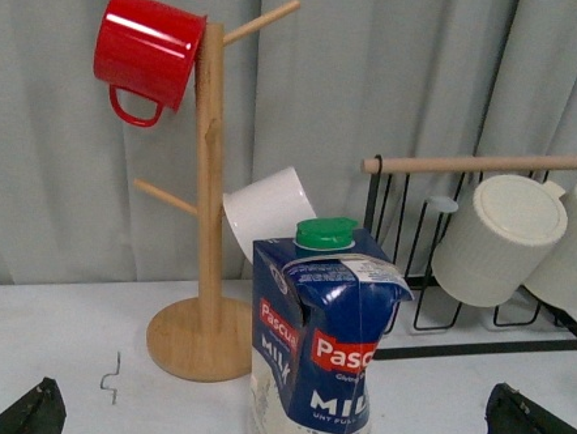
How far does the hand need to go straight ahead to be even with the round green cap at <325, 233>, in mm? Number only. 169
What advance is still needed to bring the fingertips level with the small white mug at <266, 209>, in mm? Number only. 316
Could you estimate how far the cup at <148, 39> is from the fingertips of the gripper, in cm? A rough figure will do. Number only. 32
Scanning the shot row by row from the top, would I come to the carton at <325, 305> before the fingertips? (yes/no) Yes
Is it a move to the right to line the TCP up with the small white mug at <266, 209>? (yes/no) Yes
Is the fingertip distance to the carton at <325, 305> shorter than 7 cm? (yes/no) No
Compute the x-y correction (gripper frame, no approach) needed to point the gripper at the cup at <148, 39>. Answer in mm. left by 55, up by 32
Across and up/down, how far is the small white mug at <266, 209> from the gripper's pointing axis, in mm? right by 32, down by 95
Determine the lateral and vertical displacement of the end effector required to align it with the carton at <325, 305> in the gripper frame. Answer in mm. right by 41, down by 61
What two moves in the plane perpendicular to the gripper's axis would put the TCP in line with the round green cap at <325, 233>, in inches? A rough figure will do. right by 2, down by 2
